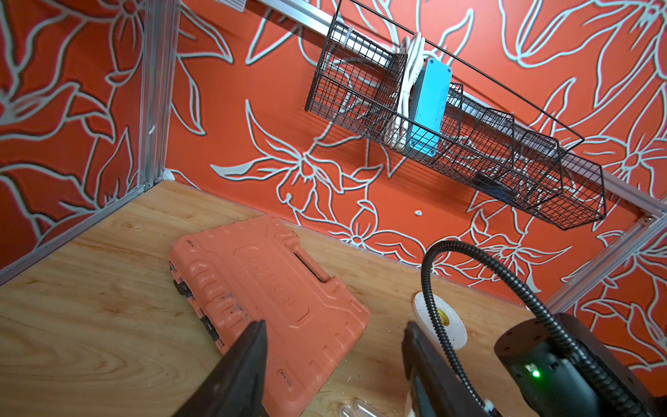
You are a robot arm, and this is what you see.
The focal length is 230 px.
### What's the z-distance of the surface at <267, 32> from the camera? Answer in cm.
Approx. 43.1 cm.

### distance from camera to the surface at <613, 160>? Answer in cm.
Approx. 55.6 cm.

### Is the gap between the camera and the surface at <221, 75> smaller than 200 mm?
No.

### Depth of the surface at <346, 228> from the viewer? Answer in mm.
Approx. 627 mm.

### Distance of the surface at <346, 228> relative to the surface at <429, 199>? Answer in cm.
Approx. 22.5 cm.

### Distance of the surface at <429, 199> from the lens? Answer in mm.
Approx. 599 mm.

